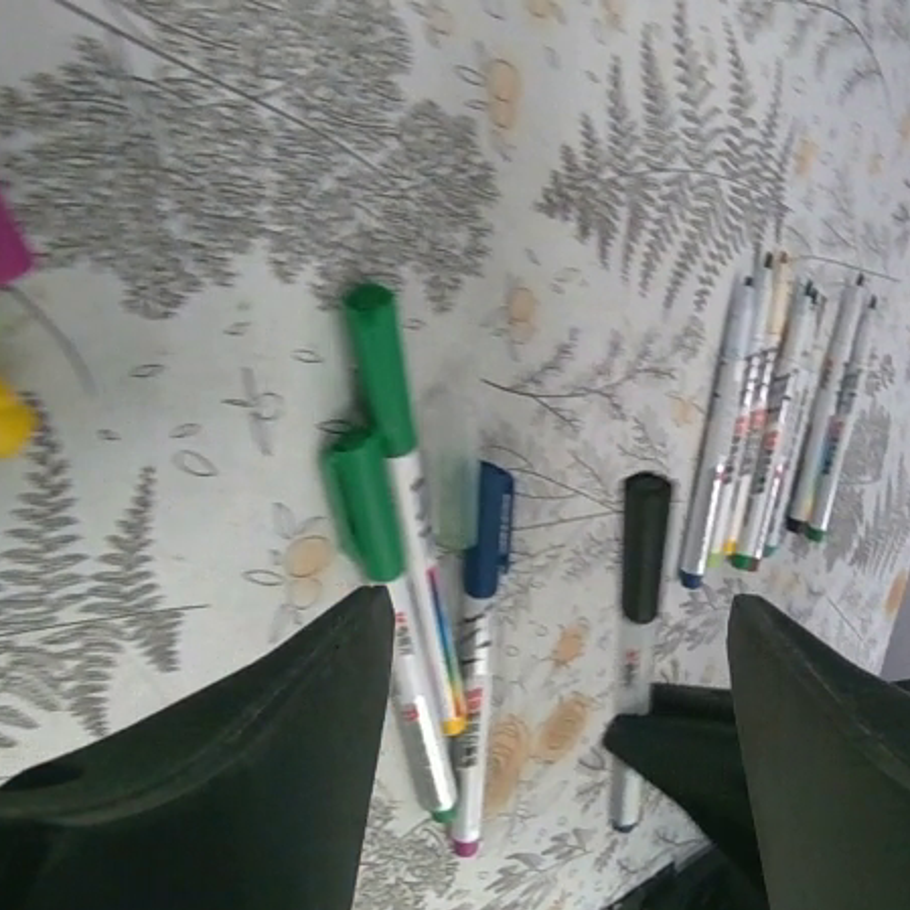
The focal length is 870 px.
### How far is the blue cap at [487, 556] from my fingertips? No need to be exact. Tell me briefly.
11 centimetres.

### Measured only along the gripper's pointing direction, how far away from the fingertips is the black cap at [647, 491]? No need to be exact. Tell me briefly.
The black cap at [647, 491] is 4 centimetres ahead.

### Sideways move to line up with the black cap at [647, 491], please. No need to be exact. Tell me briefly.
Estimate: 2 centimetres to the right.

